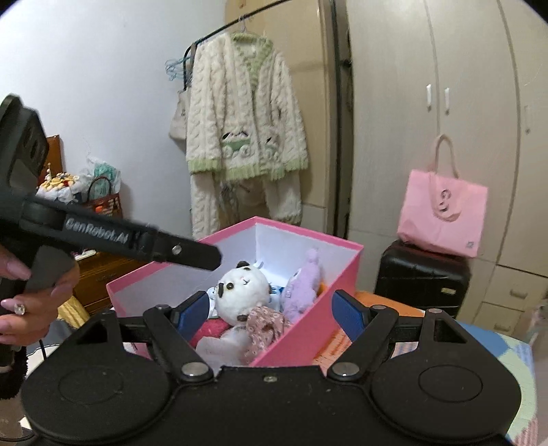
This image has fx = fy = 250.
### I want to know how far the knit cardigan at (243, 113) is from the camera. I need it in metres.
about 0.924m

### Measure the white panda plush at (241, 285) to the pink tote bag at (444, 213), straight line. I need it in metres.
about 0.788m

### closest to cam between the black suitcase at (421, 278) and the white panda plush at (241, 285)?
the white panda plush

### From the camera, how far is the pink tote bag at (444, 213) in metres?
about 0.738m

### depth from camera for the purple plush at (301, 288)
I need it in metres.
about 0.312m

